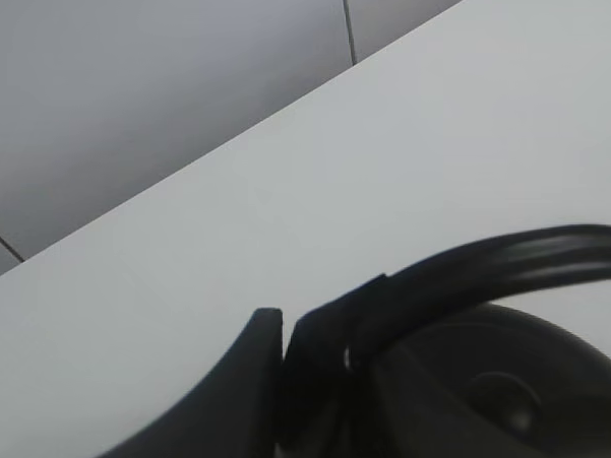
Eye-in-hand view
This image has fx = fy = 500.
Please give distance of pixel (428, 236) from pixel (108, 72). Answer in centimeters. 29.0cm
Estimate the distance between the camera and pixel (552, 39). Answer in centimeters. 44.2cm
Give me the depth of pixel (108, 72). Answer in centimeters. 41.4cm
depth from camera for pixel (38, 71)
Answer in centimeters. 38.6cm
Depth estimate for pixel (445, 288), please. Answer in centimeters. 9.2cm
